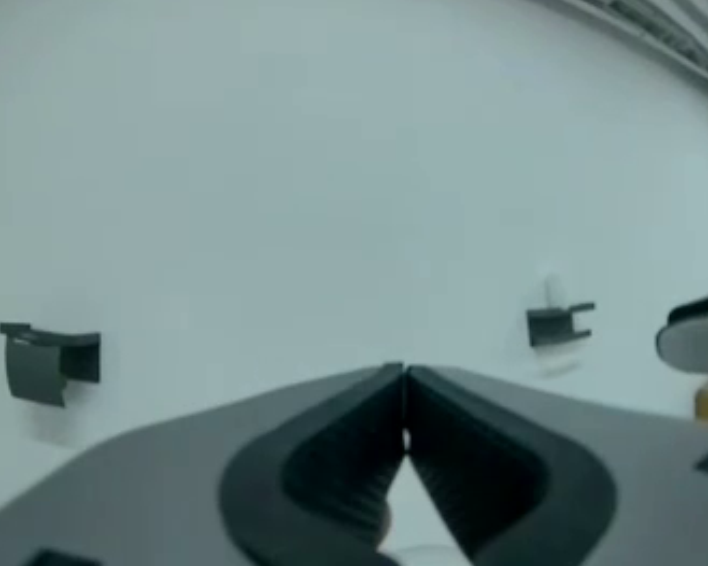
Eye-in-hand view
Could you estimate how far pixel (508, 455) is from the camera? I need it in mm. 68
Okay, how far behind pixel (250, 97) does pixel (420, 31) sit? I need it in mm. 129
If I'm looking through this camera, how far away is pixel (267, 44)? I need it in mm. 704
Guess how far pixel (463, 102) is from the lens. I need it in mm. 808
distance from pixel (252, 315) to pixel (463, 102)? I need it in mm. 795
